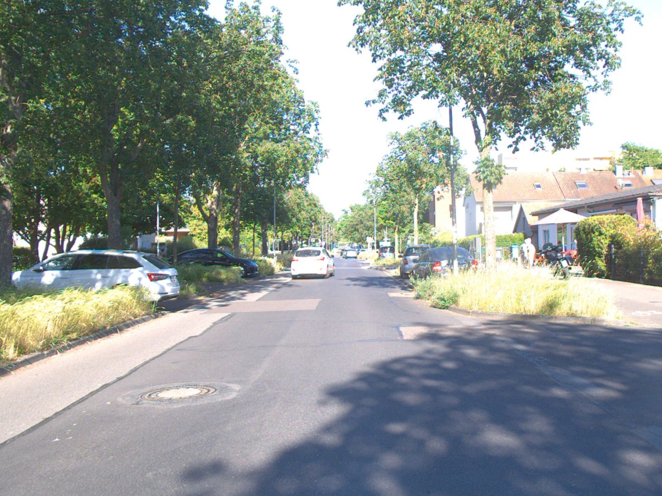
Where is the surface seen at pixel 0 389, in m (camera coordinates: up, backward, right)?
(-1.56, -8.45, -3.80)

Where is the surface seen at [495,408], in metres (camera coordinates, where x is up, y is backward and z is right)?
(-1.41, -6.53, 1.51)

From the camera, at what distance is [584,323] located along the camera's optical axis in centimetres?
1318

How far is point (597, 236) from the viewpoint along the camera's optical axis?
25881mm

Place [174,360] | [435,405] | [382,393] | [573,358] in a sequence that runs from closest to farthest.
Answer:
[435,405], [382,393], [573,358], [174,360]

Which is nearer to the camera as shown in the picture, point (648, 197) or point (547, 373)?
point (547, 373)

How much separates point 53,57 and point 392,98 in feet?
26.0

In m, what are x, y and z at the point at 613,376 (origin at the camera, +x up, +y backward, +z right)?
(-1.37, -7.90, 3.17)

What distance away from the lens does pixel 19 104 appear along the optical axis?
51.7 ft

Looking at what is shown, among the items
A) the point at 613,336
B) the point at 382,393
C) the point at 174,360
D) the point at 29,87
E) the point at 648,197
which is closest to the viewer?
the point at 382,393

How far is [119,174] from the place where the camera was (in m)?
24.7

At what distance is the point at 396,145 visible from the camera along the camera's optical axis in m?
40.7

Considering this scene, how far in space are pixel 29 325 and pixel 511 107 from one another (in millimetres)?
12144

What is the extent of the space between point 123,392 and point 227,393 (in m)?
1.18

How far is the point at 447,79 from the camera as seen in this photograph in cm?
1654

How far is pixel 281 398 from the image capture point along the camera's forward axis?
7288 mm

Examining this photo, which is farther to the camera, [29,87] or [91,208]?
[91,208]

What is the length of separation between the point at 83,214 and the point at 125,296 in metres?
23.9

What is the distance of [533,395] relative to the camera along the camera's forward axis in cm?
699

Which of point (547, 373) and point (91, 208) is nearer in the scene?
point (547, 373)

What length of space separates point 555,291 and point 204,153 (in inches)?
655

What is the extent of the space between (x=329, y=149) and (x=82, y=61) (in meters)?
31.7

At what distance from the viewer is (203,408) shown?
6927 mm
